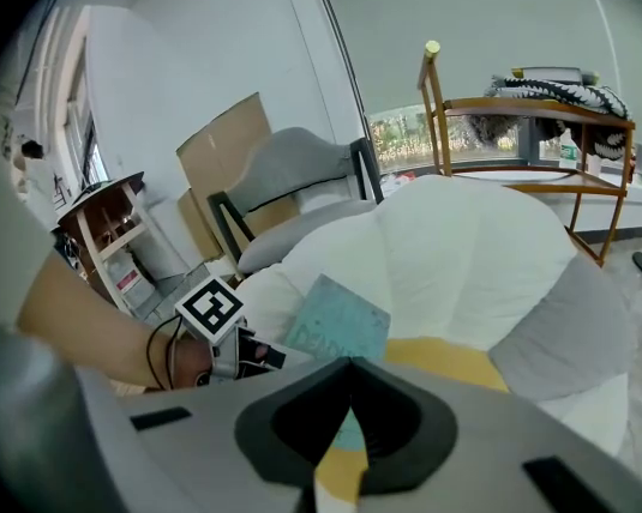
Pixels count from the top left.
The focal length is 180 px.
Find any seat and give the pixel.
x=465, y=251
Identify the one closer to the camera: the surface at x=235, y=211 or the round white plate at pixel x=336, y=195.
Not found.
